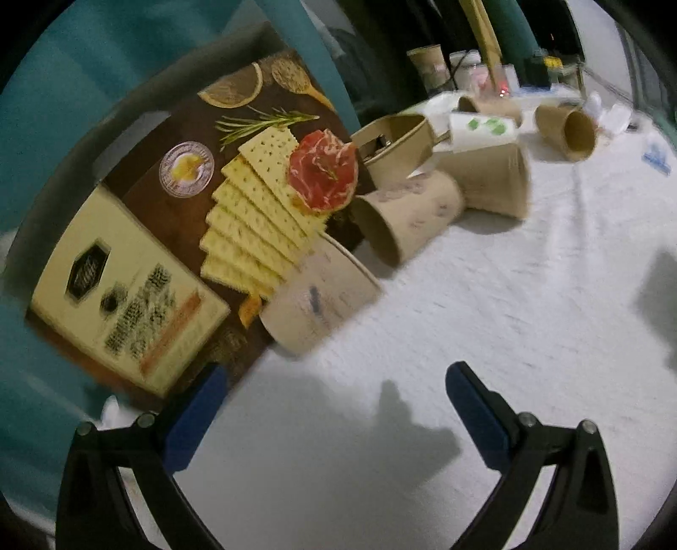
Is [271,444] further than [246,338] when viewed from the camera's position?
No

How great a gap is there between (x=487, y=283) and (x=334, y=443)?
0.551ft

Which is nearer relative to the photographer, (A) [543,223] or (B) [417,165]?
(A) [543,223]

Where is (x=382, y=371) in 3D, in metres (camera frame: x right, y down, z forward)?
(0.035, 0.061, 0.183)

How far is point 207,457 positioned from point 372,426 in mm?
174

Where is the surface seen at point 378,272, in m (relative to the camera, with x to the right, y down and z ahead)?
(0.041, -0.015, 0.245)

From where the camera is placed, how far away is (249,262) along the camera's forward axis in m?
0.211

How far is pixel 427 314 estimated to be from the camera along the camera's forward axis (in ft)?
0.632

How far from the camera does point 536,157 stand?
0.223 meters

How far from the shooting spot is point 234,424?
0.694 feet

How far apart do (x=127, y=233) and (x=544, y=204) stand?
0.362 m

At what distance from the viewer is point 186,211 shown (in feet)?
0.535

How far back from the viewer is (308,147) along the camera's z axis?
0.682ft

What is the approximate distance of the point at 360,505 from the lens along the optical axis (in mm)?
124

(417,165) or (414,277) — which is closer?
(414,277)

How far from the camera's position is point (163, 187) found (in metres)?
0.145

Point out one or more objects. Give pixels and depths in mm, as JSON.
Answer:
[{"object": "worktop", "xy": [486, 322], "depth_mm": 163}, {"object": "pale cup", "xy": [315, 303], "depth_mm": 188}, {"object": "cracker box", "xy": [177, 220], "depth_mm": 161}]

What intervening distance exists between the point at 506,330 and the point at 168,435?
0.195m
